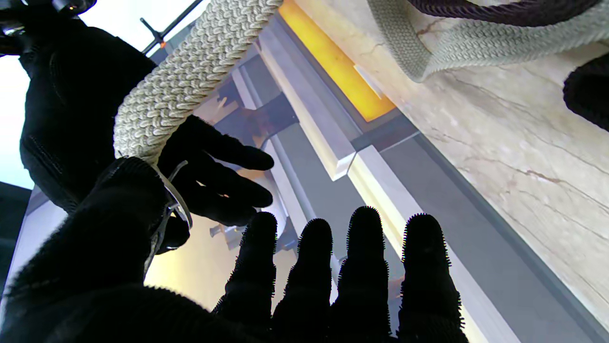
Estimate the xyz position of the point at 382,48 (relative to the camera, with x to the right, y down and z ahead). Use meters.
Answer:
(0.121, -0.189, 0.411)

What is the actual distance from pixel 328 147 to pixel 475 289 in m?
0.33

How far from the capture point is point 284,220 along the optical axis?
481 mm

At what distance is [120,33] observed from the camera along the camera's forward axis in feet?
2.94

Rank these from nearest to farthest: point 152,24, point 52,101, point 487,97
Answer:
point 52,101 < point 487,97 < point 152,24

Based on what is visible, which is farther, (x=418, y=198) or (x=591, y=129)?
(x=418, y=198)

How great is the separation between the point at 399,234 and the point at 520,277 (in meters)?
0.16

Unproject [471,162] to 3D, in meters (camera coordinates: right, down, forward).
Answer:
(0.233, -0.012, 0.369)

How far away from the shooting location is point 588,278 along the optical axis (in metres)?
0.27

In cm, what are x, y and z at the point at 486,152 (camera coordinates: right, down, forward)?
(21.7, -2.2, 31.5)

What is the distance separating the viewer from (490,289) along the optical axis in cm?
34.2

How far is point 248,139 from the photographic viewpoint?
2.006 ft

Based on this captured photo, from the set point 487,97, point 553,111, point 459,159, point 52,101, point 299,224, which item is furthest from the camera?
point 299,224

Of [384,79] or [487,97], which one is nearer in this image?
[487,97]

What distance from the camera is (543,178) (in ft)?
0.81

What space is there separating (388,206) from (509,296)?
0.626 ft

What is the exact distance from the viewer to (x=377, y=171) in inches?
18.62

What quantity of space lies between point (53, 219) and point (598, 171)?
113.2 centimetres

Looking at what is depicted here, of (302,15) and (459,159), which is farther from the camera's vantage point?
(302,15)

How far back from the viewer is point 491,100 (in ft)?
0.82

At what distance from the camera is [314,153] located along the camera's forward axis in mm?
533

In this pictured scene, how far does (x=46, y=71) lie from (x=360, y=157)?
0.43 metres

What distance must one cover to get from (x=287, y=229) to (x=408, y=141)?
0.900 ft
